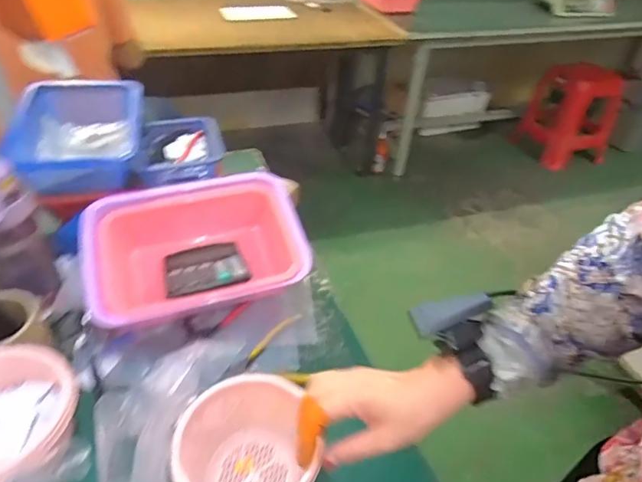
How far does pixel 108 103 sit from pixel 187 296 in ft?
1.71

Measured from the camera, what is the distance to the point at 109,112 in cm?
94.2

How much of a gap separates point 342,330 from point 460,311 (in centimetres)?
33.0

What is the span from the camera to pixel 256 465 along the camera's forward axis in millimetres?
547

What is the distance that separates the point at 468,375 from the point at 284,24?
242.7 cm

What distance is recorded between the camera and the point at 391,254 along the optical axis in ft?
7.13

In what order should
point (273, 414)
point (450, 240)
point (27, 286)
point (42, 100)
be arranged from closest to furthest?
point (273, 414), point (27, 286), point (42, 100), point (450, 240)

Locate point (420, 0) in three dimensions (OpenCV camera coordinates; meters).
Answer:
(0.563, -1.353, 2.610)

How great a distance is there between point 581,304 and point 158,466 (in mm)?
446

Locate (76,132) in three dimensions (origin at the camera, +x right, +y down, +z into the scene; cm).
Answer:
(-47.1, -20.9, 90.1)

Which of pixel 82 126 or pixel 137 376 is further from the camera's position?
pixel 82 126

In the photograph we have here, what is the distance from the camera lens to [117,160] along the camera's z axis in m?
0.75

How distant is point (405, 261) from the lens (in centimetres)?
218.7

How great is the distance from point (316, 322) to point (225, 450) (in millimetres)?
226

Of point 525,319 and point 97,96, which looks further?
point 97,96

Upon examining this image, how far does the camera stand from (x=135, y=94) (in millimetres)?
899

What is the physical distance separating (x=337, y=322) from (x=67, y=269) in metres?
0.44

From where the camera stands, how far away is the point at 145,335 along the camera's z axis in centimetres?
68.9

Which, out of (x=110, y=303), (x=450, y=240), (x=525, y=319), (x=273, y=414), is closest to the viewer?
(x=525, y=319)

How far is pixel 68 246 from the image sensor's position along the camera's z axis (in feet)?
2.63

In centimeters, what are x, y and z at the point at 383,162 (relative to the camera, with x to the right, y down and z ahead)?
(37.5, -47.3, 278.9)

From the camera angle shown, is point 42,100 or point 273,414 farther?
point 42,100

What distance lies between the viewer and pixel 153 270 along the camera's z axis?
0.73m
